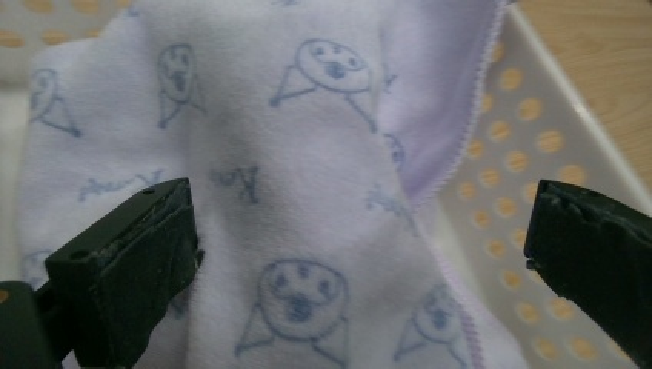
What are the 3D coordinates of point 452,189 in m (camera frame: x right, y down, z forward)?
(0.066, 0.003, 0.173)

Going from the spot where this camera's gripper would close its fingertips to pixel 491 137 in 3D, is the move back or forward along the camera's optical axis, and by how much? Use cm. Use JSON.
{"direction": "forward", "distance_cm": 3.6}

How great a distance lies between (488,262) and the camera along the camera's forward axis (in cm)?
16.1

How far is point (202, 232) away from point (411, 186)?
0.08 m

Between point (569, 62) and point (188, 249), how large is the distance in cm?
35.5

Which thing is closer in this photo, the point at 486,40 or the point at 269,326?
the point at 269,326

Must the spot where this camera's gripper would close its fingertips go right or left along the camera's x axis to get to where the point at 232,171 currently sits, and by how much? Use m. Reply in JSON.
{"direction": "left", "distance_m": 0.034}

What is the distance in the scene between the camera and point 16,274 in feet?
0.37

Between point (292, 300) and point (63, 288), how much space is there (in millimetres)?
42

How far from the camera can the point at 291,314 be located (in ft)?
0.24

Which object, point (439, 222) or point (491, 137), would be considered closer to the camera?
point (491, 137)

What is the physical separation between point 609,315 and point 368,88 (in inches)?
2.98

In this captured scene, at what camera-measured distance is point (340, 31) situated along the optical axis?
0.318 feet

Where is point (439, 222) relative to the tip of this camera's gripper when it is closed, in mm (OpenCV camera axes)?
(50, 12, 64)

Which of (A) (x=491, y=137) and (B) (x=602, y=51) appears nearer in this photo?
(A) (x=491, y=137)

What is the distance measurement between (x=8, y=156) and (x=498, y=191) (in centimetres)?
20.2

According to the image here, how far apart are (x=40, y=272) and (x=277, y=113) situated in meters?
0.08

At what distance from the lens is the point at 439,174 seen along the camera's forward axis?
12.4 centimetres

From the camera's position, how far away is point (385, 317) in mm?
88

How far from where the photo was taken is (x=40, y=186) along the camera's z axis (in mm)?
104

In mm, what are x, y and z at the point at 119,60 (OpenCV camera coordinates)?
(-67, -40, 107)

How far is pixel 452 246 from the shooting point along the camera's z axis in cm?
17.3

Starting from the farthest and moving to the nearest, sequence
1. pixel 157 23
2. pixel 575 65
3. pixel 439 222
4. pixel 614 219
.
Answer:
pixel 575 65
pixel 439 222
pixel 157 23
pixel 614 219

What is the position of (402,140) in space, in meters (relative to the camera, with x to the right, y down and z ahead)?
(0.029, -0.017, 0.129)

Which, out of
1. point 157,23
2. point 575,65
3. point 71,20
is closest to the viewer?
point 157,23

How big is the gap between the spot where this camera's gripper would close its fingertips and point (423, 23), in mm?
76

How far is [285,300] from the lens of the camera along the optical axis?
75 millimetres
